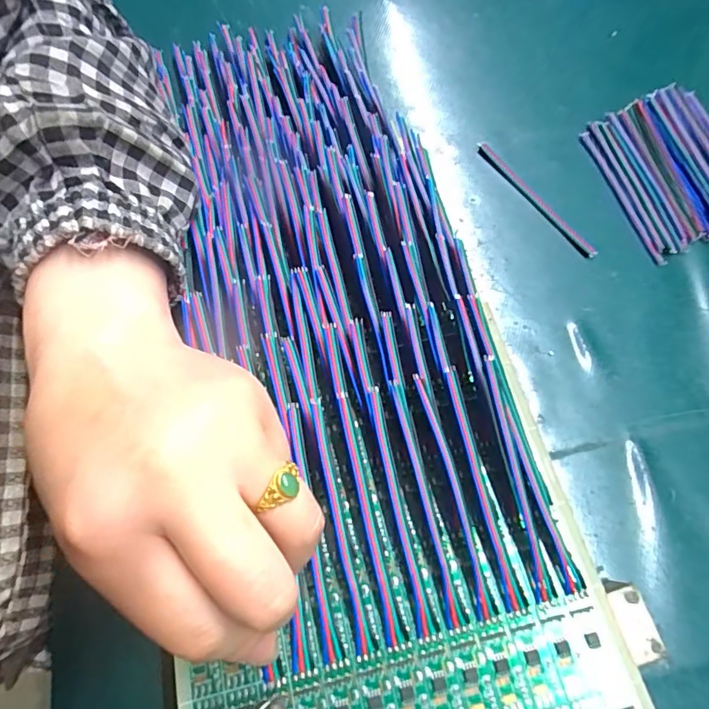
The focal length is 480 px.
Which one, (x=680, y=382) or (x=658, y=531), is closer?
(x=658, y=531)

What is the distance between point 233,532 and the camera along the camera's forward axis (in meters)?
0.133

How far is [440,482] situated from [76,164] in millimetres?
200

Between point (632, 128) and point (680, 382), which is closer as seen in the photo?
point (680, 382)

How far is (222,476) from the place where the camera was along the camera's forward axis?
0.442 feet

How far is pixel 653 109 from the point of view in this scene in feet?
0.960

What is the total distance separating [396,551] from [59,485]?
0.409 ft

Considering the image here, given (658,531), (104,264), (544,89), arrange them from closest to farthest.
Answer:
(104,264)
(658,531)
(544,89)

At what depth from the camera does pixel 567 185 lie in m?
0.289

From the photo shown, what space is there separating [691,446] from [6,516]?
35.0 cm

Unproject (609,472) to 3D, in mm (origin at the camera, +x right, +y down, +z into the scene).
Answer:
(123, 57, 231)

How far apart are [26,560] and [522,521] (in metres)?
0.255

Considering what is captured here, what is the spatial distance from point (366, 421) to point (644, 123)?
0.840 feet

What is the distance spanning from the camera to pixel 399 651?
181mm

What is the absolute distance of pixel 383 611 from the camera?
18.6 centimetres

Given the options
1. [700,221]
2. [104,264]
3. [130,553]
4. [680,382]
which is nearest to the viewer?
[130,553]

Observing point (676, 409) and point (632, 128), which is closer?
point (676, 409)

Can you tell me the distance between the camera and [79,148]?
0.193 m

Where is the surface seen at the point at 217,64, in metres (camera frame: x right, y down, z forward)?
(-0.087, -0.185, 0.307)

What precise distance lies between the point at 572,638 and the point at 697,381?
146 millimetres

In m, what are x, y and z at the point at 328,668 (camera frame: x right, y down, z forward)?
(-0.010, 0.117, 0.179)

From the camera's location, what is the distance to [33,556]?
260 millimetres

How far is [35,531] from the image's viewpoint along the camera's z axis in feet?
0.855
